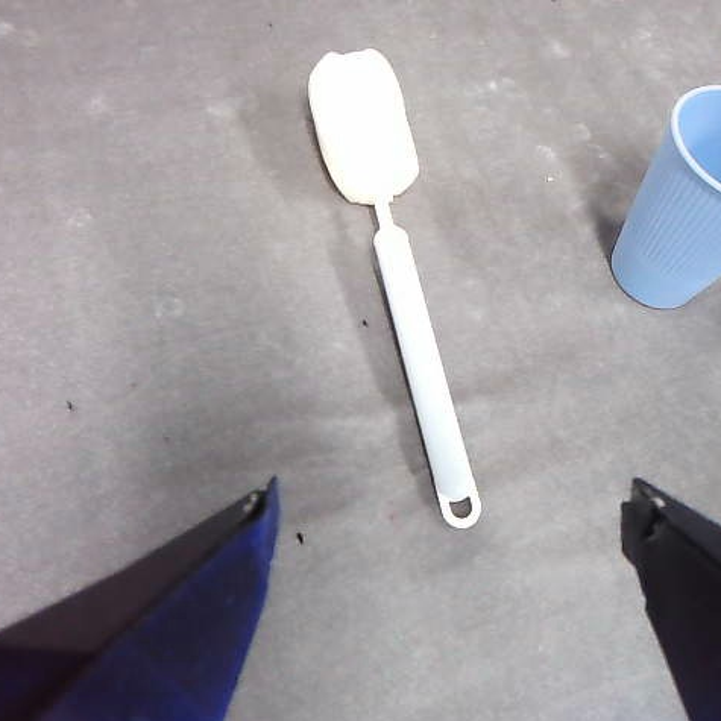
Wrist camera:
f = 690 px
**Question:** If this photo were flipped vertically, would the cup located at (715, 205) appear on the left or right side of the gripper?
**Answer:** right

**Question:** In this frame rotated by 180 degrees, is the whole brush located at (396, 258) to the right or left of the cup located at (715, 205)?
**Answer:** right

